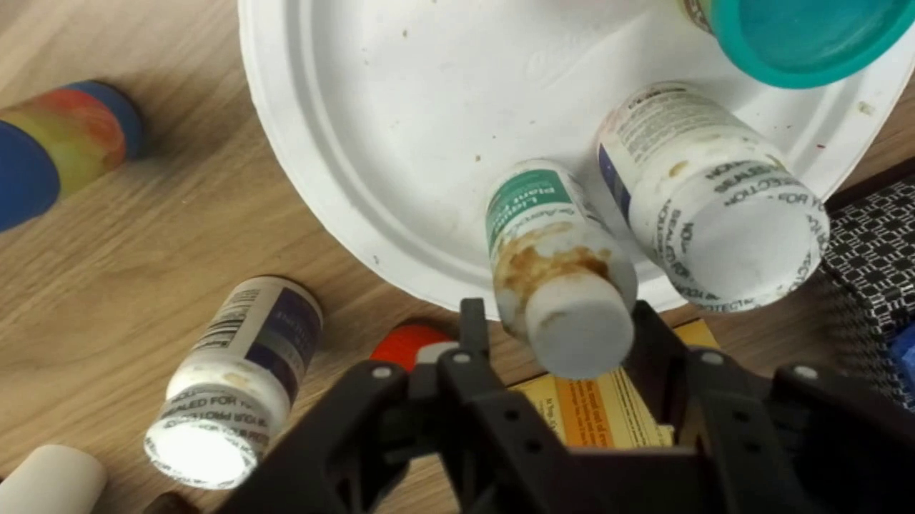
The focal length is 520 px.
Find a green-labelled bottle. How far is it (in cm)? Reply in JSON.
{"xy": [543, 235], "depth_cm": 15.3}
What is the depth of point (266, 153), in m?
0.213
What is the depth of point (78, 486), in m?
0.305
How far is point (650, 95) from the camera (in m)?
0.178
